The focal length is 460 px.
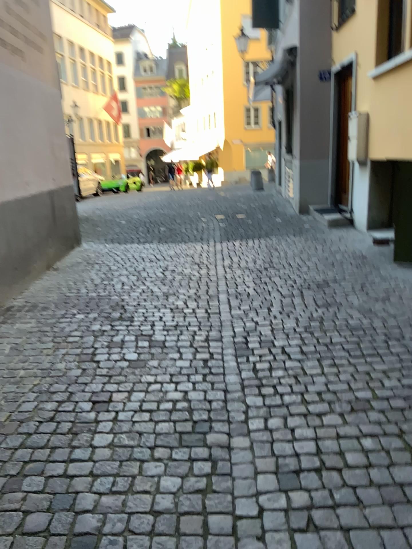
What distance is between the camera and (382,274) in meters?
4.16

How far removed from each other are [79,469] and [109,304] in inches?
82.0

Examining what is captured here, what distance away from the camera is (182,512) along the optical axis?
65.3 inches

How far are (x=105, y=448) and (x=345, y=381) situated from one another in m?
1.27

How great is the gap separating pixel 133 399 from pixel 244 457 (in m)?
0.74

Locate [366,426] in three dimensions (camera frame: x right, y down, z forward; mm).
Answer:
(726, 711, 2043)

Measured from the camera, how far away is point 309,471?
1.81 m

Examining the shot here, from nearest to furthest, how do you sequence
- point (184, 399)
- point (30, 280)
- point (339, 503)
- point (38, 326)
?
point (339, 503) → point (184, 399) → point (38, 326) → point (30, 280)

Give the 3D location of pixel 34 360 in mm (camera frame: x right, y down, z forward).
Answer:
(-1088, 585, 2900)

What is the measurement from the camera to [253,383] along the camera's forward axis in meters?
2.51

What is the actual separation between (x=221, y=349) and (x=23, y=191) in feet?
9.91

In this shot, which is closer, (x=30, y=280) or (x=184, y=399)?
(x=184, y=399)

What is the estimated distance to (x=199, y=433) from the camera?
6.95ft

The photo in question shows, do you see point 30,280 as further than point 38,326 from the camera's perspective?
Yes

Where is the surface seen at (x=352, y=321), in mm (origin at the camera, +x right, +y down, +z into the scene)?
(1029, 373, 3191)

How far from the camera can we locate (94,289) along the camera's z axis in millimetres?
4316

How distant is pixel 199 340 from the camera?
3.12m

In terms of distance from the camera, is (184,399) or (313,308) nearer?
(184,399)

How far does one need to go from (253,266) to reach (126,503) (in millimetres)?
3378

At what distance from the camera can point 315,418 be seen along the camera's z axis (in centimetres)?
215

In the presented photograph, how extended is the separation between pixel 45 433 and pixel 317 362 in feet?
5.00

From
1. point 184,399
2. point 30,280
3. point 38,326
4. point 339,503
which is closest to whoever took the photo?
point 339,503

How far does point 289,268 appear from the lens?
15.3 ft
